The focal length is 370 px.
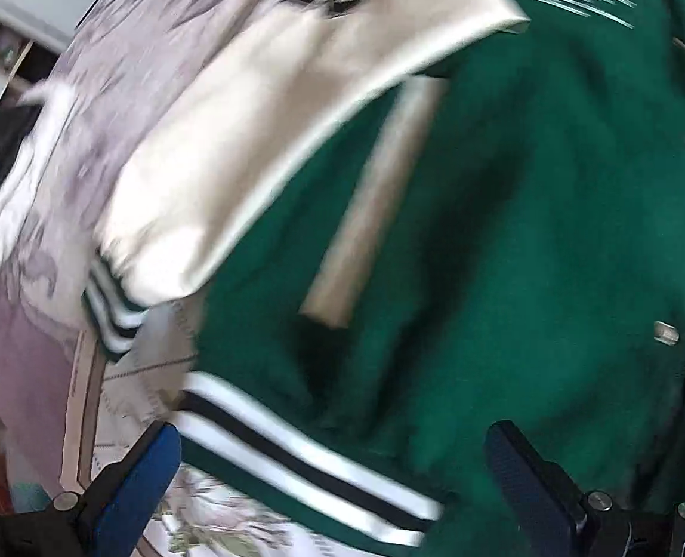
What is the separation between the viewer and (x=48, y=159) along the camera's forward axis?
0.351 m

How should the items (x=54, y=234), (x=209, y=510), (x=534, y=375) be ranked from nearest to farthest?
(x=534, y=375) < (x=209, y=510) < (x=54, y=234)

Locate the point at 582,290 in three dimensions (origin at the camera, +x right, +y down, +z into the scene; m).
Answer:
(0.115, 0.003, 0.149)

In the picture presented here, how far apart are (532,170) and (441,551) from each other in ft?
0.689

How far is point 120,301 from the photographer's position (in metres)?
0.236

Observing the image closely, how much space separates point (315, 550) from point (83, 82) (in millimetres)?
604

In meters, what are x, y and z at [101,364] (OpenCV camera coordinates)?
(-0.198, 0.066, 0.248)

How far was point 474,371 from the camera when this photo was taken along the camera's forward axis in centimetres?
15.7

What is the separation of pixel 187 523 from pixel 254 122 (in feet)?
0.967

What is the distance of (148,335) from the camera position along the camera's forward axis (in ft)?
0.793

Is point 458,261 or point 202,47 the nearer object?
point 458,261

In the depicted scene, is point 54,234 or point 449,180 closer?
point 449,180

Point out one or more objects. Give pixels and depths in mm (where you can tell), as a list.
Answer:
- striped hem (306, 471)
- bed (25, 382): 286 mm

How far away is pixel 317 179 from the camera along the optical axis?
200 mm

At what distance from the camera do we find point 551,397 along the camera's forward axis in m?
0.150

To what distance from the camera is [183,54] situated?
284 millimetres

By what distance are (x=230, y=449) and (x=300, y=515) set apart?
55 millimetres

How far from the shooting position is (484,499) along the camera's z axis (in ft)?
0.516
